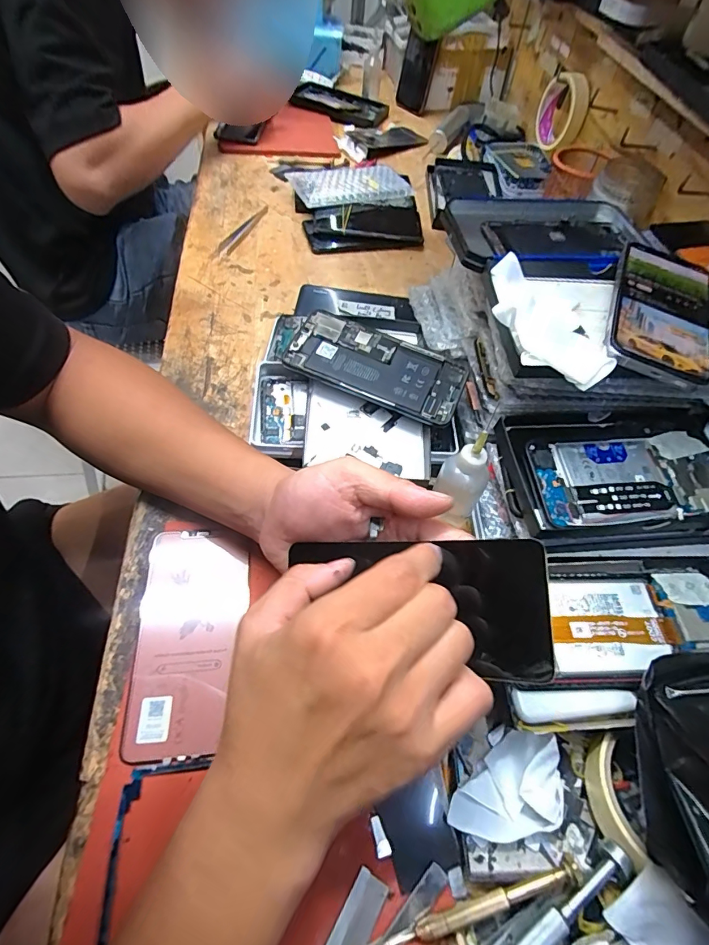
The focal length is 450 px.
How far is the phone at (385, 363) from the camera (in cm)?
40.3
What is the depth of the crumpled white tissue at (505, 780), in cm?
26.2
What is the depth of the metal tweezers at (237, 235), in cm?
60.2
